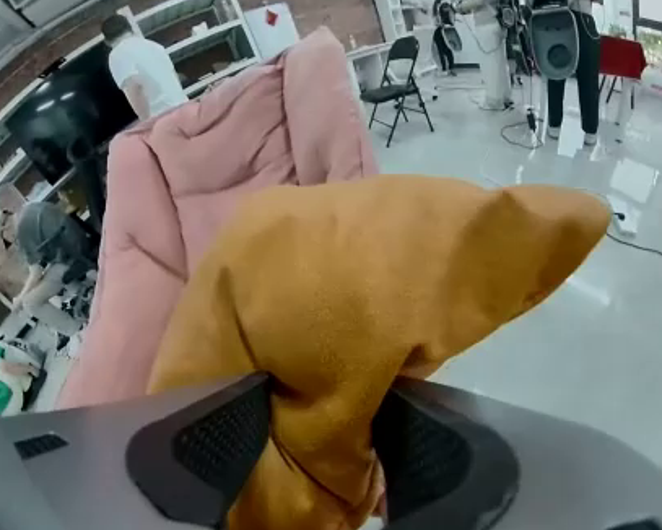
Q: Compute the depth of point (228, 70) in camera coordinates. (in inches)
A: 74.5in
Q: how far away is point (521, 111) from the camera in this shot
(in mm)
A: 1745mm
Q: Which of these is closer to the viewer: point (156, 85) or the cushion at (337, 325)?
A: the cushion at (337, 325)
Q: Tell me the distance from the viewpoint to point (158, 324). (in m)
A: 0.460m
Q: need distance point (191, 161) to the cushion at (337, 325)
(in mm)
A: 585mm
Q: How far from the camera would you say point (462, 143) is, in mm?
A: 1629mm
